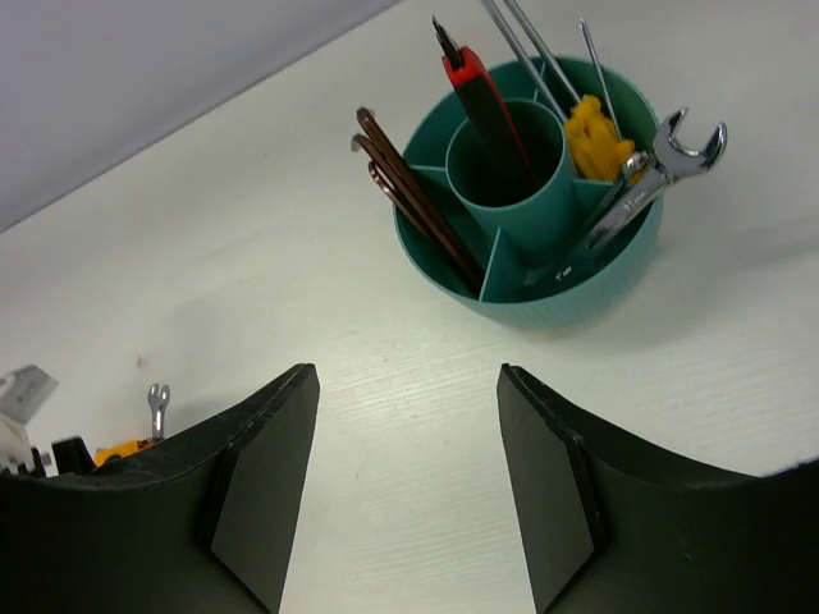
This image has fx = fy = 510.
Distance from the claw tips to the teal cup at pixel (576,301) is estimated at 0.144 m.
